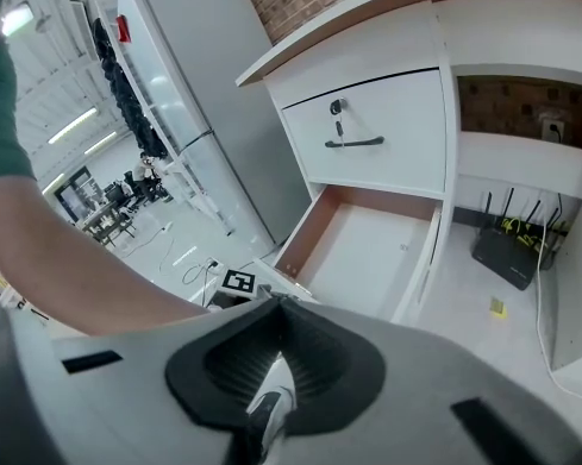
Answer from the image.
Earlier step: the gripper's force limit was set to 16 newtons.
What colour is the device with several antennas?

Black

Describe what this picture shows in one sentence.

A gripper with a person's arm beside it faces a white desk with drawers, with a black router on the right and an open room with people and tables in the background.

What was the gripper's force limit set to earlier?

The gripper's force limit was set to 16 newtons.

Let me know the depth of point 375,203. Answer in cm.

Looks like 45 cm.

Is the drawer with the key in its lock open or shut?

Shut

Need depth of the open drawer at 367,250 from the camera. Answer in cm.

It's 44 cm away.

